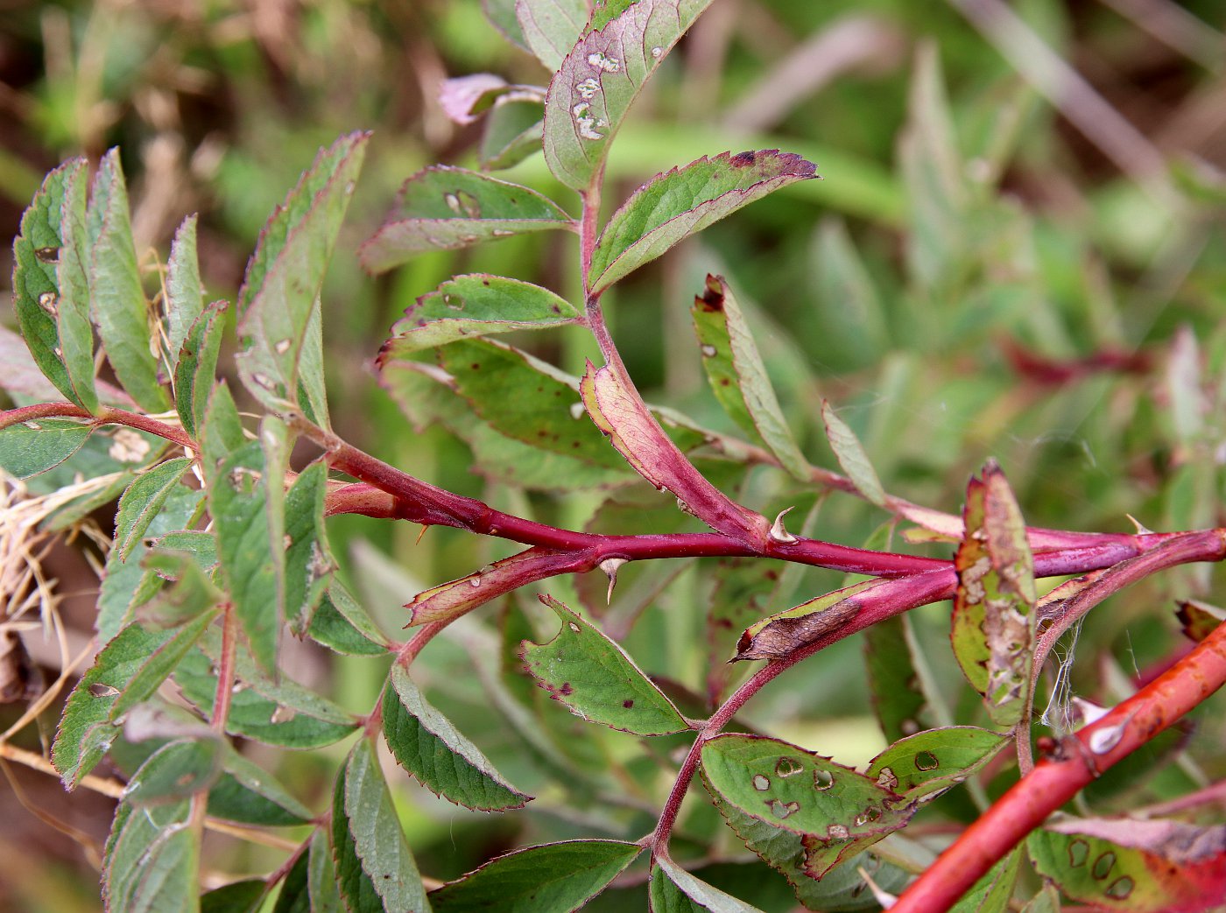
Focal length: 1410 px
Prompt: How far does the green leaflet at pixel (294,287) lie from the point of view of this shot? Report lengths in cm. Round it. Answer in JSON.
Response: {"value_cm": 13}

Prompt: wondering how long the green leaflet at pixel (294,287) is
Report lengths in cm. Round it. Answer in JSON.
Response: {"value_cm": 3}

